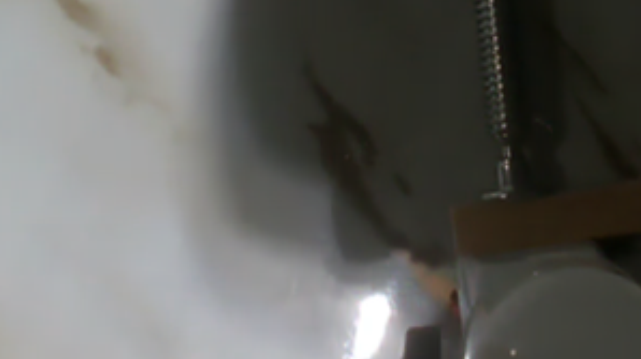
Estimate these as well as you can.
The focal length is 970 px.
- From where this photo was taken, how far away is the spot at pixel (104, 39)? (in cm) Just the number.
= 32.5
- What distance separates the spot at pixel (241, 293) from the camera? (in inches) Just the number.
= 12.6
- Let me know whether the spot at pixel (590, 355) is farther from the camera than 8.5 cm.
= Yes
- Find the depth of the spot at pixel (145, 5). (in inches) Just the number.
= 12.7
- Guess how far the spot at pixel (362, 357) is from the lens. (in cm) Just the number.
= 31.7
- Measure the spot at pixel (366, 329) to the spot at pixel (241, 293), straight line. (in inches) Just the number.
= 1.6
